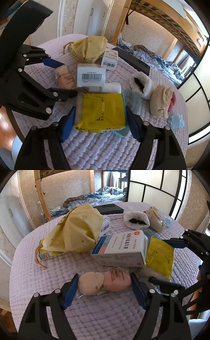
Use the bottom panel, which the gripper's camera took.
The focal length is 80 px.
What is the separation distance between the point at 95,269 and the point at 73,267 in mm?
40

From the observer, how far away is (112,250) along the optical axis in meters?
0.098

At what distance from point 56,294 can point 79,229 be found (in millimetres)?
84

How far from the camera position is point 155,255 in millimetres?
111

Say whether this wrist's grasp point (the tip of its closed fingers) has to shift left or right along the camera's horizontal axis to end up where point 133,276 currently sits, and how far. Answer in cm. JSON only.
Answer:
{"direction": "right", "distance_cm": 4.0}

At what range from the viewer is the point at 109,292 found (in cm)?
10.8

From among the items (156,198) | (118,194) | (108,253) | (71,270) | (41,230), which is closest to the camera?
(108,253)

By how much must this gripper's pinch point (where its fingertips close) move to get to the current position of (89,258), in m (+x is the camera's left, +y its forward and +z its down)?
(0.026, 0.012, -0.031)

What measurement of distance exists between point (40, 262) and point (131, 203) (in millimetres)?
416

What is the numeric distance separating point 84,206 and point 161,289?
167 mm

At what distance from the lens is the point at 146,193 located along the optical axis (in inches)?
28.12

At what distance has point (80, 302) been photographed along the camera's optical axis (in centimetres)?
9.9

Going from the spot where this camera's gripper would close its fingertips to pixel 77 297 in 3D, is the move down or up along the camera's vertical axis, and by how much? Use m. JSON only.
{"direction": "down", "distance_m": 0.027}

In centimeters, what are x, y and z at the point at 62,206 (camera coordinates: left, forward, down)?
(99.0, 144.7, -115.7)

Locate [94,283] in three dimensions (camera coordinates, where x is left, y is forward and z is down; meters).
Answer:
(0.012, 0.101, 0.036)

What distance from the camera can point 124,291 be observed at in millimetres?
109

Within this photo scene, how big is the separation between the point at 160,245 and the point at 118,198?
1.680 m

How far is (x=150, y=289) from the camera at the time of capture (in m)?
0.070

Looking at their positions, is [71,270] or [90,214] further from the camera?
[71,270]

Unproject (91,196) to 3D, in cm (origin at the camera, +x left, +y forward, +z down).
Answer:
(28.6, 147.1, -136.1)

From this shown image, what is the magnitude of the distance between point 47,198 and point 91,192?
140.5 cm

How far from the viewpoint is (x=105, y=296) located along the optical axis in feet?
0.347

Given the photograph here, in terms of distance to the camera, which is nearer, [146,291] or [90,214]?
[146,291]

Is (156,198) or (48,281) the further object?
(156,198)

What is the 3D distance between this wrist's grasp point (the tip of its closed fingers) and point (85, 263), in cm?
3.9

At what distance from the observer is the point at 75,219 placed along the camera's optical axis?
95mm

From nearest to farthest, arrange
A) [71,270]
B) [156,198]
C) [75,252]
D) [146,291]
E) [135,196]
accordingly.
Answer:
[146,291], [71,270], [75,252], [156,198], [135,196]
